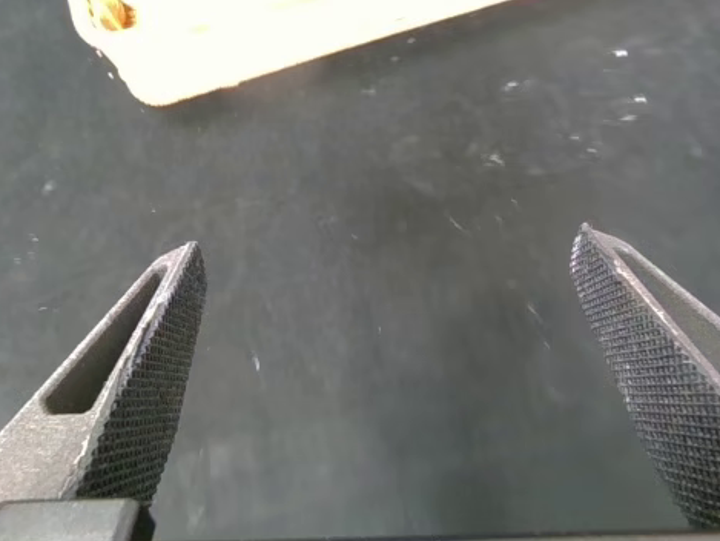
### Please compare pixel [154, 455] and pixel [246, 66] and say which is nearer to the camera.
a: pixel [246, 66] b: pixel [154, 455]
b

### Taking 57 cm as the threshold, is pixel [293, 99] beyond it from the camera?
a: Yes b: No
b

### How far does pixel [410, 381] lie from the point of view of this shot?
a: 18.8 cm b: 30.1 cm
b

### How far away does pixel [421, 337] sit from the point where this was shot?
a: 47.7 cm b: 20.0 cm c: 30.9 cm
c

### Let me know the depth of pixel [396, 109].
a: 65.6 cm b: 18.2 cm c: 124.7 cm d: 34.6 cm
d

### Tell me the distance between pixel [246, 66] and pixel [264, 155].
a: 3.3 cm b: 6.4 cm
b

